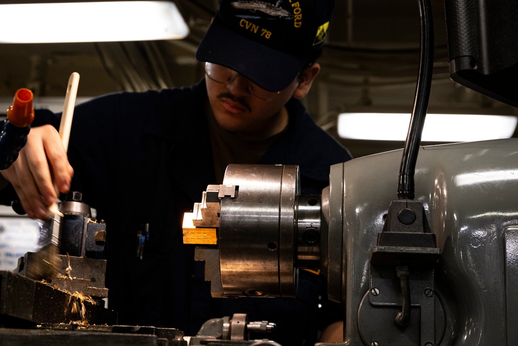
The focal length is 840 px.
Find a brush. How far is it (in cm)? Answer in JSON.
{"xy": [54, 213], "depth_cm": 104.6}
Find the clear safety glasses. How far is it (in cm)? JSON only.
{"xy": [231, 75], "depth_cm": 140.7}
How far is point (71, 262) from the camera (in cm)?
103.5
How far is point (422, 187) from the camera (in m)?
0.974
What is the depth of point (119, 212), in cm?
145.0
